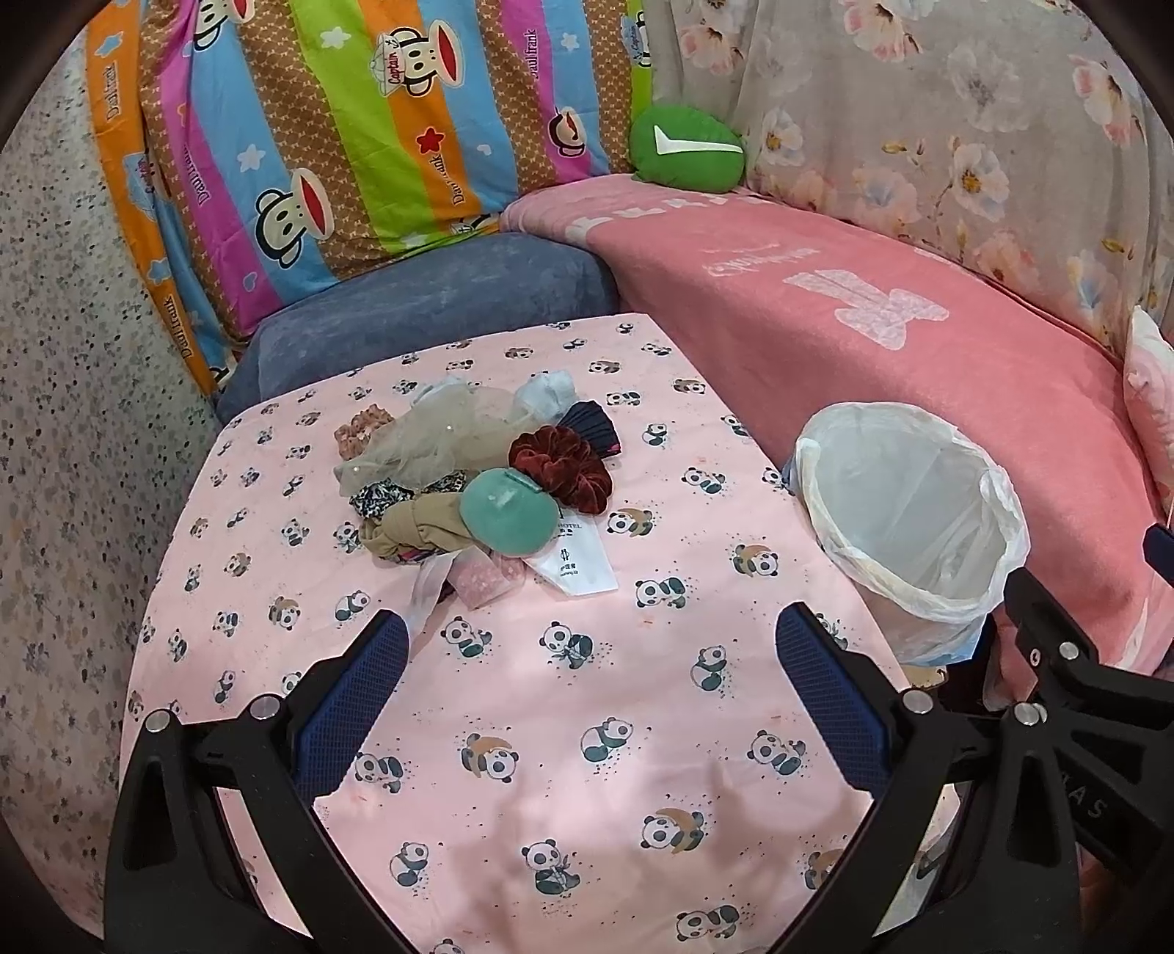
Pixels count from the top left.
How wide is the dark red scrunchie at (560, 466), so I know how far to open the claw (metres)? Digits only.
0.082
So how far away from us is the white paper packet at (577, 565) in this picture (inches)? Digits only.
12.4
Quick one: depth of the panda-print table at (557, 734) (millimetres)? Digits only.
241
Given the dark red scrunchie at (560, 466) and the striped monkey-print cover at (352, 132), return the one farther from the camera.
striped monkey-print cover
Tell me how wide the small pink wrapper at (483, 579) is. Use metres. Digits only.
0.050
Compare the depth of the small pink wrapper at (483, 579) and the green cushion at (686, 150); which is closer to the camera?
small pink wrapper
